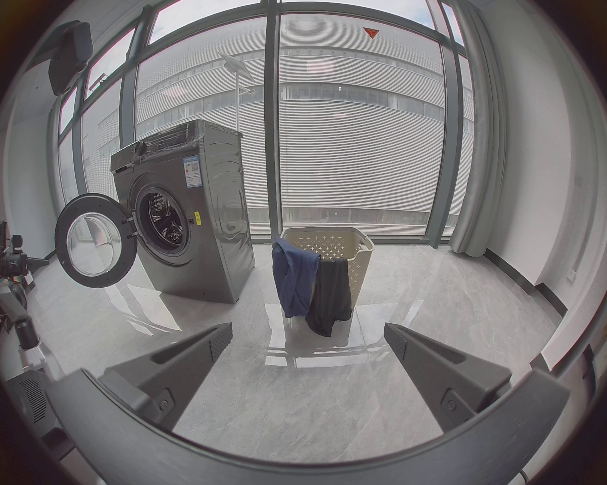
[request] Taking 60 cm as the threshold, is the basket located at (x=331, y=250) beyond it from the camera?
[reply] yes
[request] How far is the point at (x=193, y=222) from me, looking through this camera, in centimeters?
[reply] roughly 57.5 cm
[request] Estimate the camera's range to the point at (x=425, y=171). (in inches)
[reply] roughly 46.5 in
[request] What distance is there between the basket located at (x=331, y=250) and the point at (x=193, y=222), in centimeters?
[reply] roughly 66.9 cm
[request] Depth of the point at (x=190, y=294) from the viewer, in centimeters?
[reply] roughly 76.9 cm
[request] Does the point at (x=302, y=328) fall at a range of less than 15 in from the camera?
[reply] no
